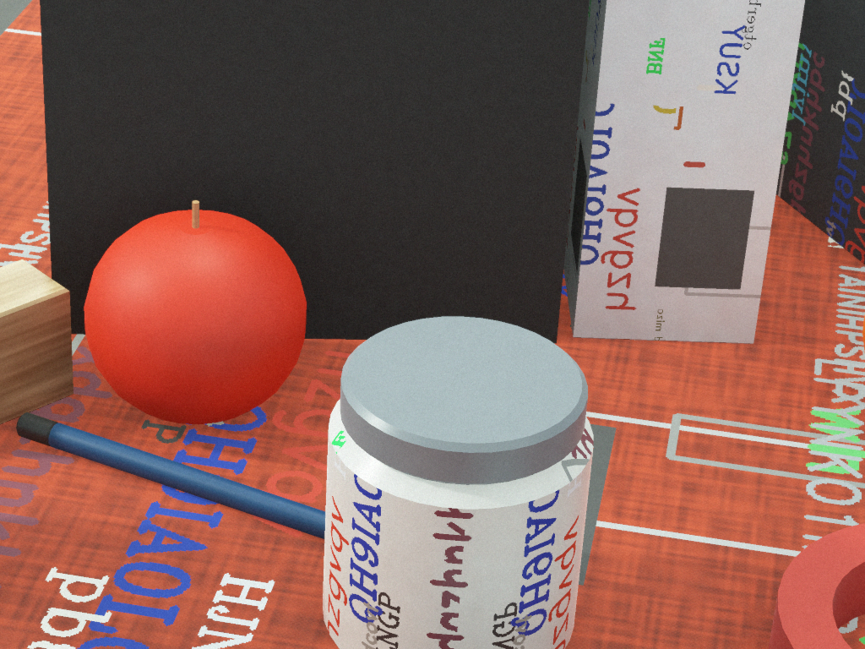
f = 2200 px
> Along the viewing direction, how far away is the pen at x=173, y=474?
Around 781 millimeters
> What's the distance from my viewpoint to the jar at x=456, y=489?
Around 655 millimeters
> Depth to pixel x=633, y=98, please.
Around 834 millimeters
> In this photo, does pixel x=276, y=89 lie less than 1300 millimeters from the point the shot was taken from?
Yes
